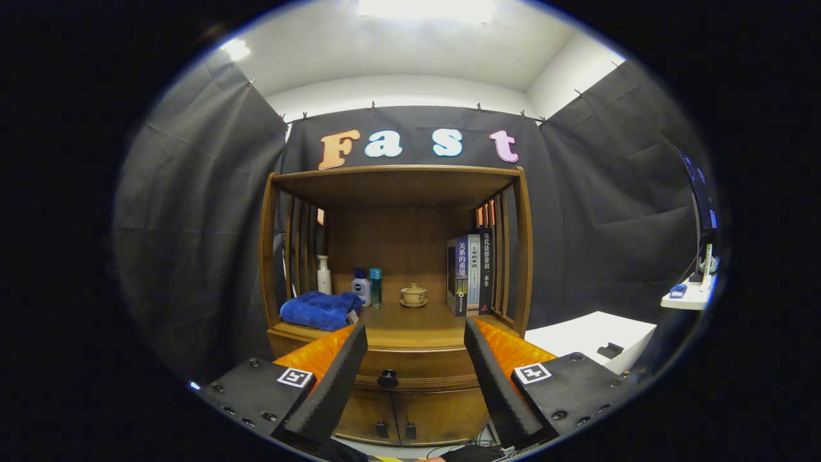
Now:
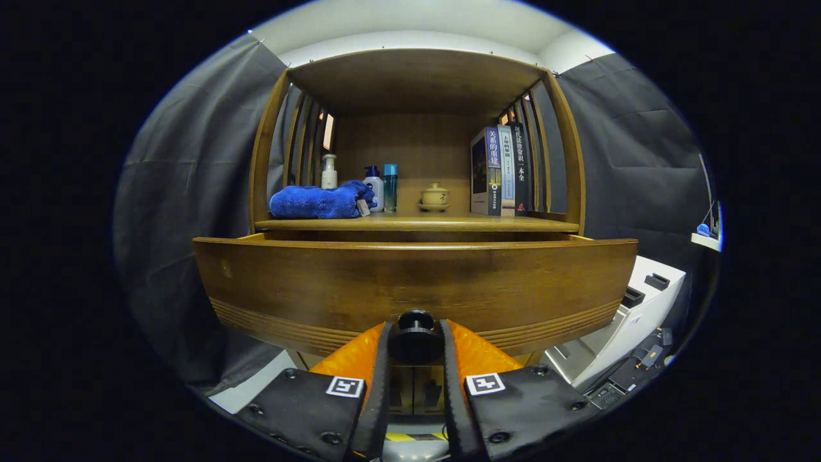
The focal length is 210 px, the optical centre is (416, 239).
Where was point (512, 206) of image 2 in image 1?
[476, 308]
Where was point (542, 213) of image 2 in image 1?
[500, 315]
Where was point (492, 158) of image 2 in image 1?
[461, 269]
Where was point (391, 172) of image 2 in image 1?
[376, 276]
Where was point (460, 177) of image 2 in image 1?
[437, 272]
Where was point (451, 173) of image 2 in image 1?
[430, 268]
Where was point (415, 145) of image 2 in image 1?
[397, 242]
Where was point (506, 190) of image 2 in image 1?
[471, 297]
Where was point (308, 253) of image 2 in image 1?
hidden
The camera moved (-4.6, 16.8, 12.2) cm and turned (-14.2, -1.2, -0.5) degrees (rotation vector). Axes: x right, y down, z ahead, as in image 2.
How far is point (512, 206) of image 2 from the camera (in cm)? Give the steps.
In image 1: (476, 308)
Lens distortion: too large to triangulate
Depth ≈ 44.6 cm
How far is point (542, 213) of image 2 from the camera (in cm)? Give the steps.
In image 1: (500, 315)
Lens distortion: too large to triangulate
Depth ≈ 38.7 cm
